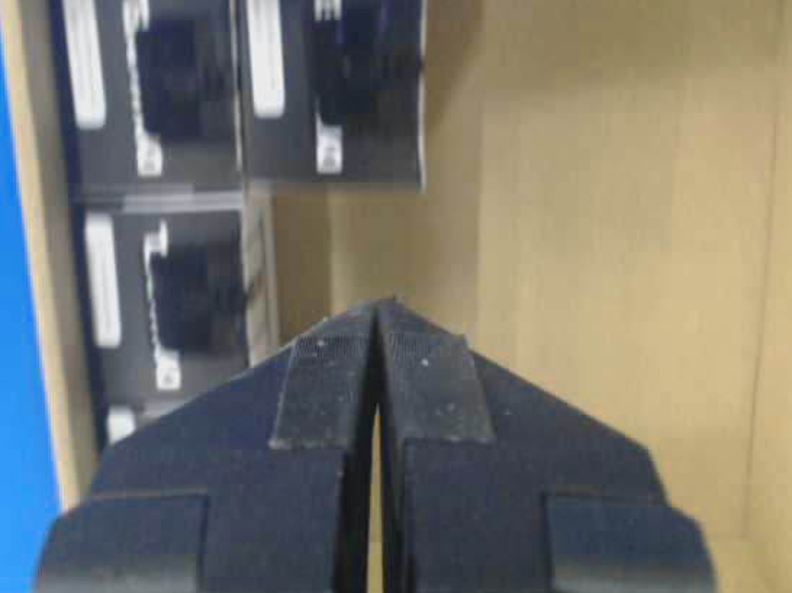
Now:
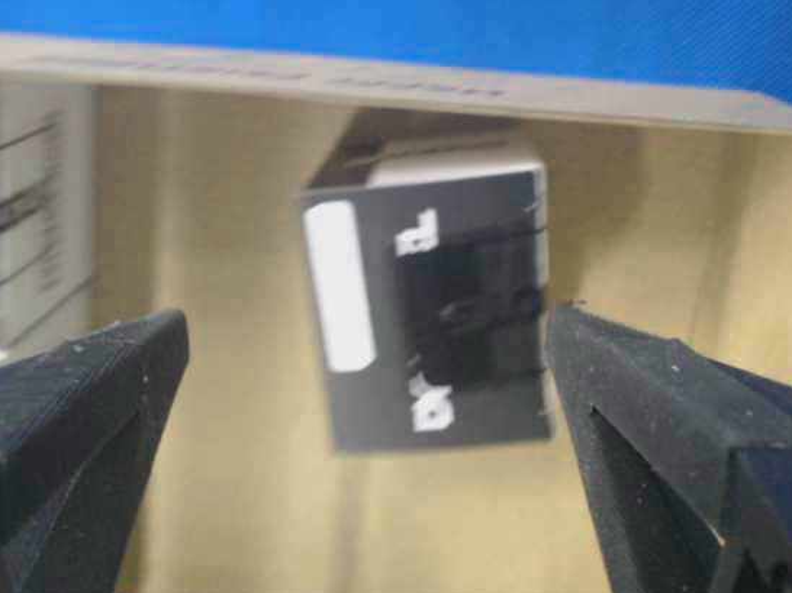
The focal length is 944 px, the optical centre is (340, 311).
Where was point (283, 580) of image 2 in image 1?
hidden
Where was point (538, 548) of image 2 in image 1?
[667, 347]
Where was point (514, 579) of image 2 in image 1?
[649, 377]
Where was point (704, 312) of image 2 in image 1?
[785, 117]
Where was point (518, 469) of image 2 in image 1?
[643, 278]
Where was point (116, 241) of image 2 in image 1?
hidden
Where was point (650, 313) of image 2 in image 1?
[740, 126]
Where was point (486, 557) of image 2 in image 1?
[623, 361]
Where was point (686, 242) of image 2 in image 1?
[763, 62]
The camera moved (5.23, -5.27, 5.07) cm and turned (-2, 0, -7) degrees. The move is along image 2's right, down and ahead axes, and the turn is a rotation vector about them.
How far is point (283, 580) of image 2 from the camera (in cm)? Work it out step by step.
Same point in image 1: hidden, so can't triangulate
Depth by eye ≈ 27.9 cm
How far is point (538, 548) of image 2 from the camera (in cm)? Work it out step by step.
Same point in image 1: (667, 347)
Lens distortion: small
With the camera's turn undone = (667, 347) rotated by (2, 0, 7) degrees = (662, 354)
Disparity in y = 354 − 548 = -194 px
Pixels from centre = 354 − 311 = 43 px
Depth = (focal length × move down − pixels from centre × move ahead) / disparity = (944 × (-5.27) − 43 × 5.07) / (-194) = (-4974.88 − 218.01) / (-194) = -5192.89 / (-194) = 26.8 cm
